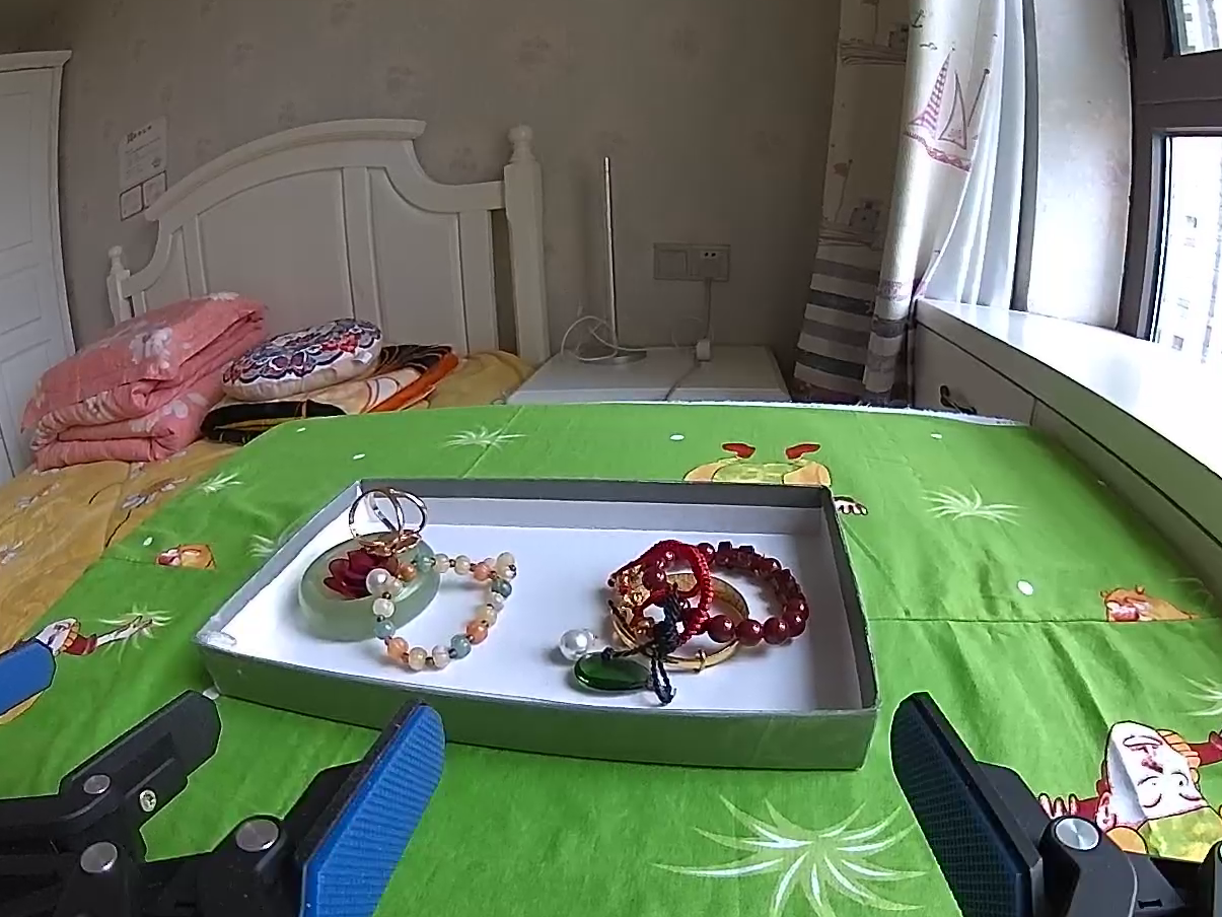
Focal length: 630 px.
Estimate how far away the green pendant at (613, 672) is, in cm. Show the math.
True size ≈ 3.0 cm
Opposite edges: (574, 672), (648, 672)
Apparent size = 648 − 574 = 74 px
Depth = focal length × true size ÷ apparent size = 630 × 3.0 ÷ 74 = 25.5 cm
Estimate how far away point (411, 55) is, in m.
1.100
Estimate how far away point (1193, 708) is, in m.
0.213
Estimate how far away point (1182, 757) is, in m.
0.190
